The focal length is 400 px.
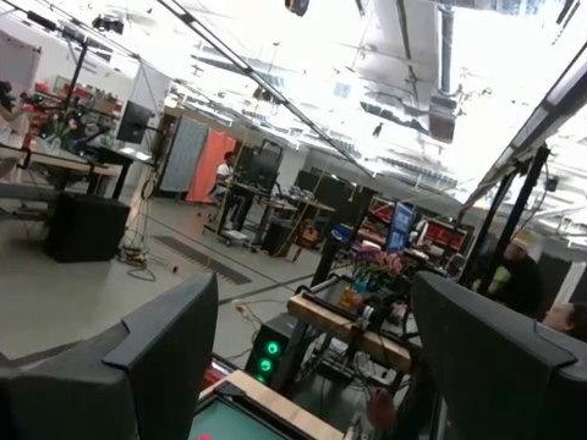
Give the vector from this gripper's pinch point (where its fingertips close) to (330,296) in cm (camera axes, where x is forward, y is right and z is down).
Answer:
(217.2, 20.5, 41.9)

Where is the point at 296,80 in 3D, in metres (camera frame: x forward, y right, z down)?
(5.795, 0.041, -2.045)

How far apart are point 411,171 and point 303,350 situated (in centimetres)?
385.1

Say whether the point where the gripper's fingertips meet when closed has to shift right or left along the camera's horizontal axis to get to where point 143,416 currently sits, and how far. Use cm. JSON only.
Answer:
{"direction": "left", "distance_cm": 3.1}

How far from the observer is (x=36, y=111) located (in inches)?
131.42

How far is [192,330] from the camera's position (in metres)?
0.082

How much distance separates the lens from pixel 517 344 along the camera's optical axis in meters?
0.067

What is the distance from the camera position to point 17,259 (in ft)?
10.381

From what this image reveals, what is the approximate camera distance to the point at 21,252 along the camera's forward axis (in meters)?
3.311

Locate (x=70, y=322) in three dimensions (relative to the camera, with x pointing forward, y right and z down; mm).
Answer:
(2567, -1481, 677)

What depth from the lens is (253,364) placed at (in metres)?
2.516

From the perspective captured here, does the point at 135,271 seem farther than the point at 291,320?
Yes

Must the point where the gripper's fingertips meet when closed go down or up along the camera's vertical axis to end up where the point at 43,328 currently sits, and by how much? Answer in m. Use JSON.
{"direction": "down", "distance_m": 0.652}

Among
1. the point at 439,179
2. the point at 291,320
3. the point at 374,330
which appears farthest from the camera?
the point at 439,179

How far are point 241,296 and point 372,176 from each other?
2.646m

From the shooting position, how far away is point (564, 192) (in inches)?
189.54

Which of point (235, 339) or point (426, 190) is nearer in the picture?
point (235, 339)

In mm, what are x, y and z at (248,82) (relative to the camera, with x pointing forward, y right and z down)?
(5797, -658, -2016)

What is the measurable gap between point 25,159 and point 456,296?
3.806 m

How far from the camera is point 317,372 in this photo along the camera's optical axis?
2803 millimetres

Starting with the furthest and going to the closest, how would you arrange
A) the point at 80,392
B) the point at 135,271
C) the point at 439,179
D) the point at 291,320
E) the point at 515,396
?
1. the point at 439,179
2. the point at 135,271
3. the point at 291,320
4. the point at 515,396
5. the point at 80,392

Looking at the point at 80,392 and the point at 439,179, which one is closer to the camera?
the point at 80,392

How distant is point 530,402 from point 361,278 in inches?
94.24

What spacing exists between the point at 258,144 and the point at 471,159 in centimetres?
294.5

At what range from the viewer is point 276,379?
7.454ft

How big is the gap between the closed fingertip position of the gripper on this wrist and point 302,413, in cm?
97.5

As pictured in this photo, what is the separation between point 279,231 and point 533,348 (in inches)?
241.94
